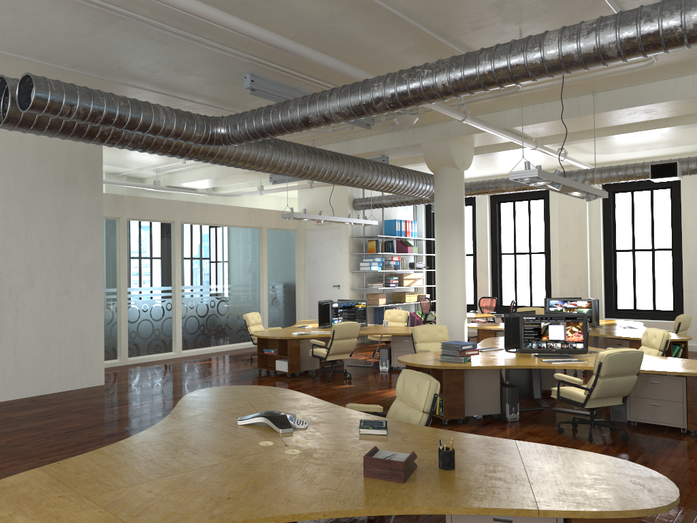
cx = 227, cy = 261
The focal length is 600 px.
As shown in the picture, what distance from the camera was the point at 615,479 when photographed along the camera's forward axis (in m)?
3.29

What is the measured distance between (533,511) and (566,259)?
14.1 m

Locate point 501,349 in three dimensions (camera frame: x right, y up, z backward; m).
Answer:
(3.90, -1.26, -8.62)

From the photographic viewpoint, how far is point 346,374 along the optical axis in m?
10.7

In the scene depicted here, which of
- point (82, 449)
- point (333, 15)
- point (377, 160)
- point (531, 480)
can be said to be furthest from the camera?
point (377, 160)

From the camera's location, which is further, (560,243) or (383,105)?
(560,243)

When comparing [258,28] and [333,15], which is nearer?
[258,28]

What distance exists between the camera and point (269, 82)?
795 centimetres

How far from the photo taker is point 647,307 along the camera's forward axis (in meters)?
20.2

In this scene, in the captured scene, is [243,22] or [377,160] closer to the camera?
[243,22]

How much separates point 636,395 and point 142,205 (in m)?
9.16

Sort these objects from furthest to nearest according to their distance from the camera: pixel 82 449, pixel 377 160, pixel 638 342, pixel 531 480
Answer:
pixel 377 160 → pixel 638 342 → pixel 82 449 → pixel 531 480

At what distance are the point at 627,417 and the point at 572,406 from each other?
104 centimetres

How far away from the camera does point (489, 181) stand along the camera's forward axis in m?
12.7

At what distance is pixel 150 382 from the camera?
1042 centimetres

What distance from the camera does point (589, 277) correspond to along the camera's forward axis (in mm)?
14844

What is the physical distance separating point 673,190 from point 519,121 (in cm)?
718

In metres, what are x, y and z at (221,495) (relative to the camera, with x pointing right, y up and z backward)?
(-0.03, -1.21, -3.12)

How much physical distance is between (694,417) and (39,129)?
7.72 m

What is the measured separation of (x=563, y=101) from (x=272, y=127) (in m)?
5.37

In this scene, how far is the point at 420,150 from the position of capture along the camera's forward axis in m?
11.4

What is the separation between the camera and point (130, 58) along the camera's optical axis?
718cm

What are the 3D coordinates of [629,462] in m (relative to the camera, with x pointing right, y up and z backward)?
(2.38, -1.19, -3.57)
